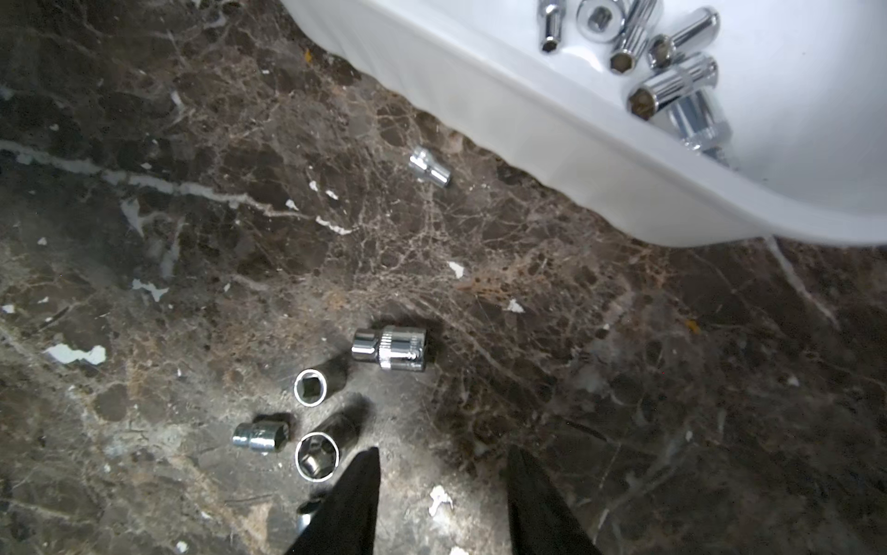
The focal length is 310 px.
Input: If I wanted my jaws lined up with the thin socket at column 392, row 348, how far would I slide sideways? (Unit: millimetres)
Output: 19 mm left
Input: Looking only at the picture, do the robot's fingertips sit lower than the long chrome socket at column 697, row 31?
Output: yes
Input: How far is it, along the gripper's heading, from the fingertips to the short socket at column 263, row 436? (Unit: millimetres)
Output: ~24 mm
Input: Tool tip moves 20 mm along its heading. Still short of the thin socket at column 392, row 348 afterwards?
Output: yes
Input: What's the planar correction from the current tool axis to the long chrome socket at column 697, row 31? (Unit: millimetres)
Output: 101 mm right, 116 mm up
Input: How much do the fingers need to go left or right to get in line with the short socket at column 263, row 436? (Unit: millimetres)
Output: 72 mm left
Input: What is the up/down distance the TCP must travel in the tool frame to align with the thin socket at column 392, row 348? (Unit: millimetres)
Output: 11 mm up
